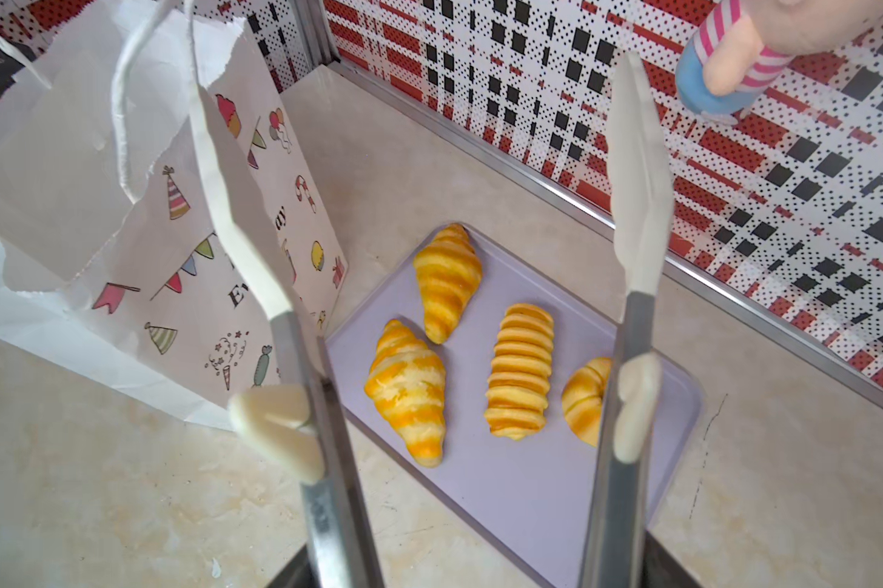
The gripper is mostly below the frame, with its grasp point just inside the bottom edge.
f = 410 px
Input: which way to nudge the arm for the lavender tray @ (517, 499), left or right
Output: Right.
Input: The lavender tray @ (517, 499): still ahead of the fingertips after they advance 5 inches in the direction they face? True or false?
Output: True.
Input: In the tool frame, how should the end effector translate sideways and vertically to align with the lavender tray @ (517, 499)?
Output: Right by 1.6 inches, down by 9.4 inches.
